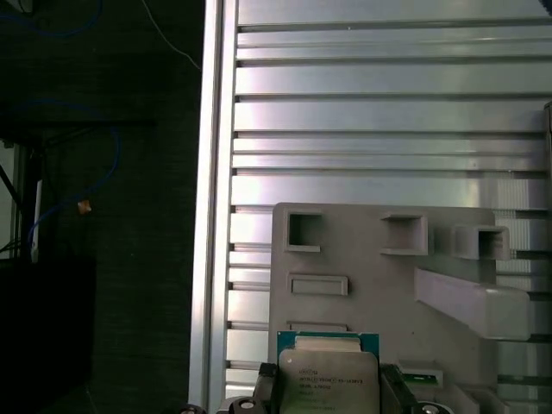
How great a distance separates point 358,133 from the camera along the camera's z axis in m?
0.350

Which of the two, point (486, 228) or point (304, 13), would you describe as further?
point (304, 13)

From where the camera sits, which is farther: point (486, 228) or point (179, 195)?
point (179, 195)

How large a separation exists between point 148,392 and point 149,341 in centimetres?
16.3

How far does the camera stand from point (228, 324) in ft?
1.151

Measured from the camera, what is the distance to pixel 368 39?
0.353 m

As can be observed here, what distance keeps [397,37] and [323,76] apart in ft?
0.280

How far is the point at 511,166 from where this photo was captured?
0.334 m

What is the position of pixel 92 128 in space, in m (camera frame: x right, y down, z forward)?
(-0.643, -0.288, 1.189)

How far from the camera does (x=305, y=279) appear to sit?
328 mm

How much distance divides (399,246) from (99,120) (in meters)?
1.187

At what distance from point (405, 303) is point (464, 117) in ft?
0.638

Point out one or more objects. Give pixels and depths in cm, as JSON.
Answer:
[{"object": "cpu", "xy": [332, 379], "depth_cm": 12.7}]

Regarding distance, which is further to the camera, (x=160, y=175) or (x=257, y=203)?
(x=160, y=175)

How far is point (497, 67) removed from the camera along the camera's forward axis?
34.1 centimetres

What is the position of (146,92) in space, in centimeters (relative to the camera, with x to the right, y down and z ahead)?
(-45.3, -41.4, 118.6)

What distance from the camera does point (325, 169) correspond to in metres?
0.351

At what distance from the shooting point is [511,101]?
338mm
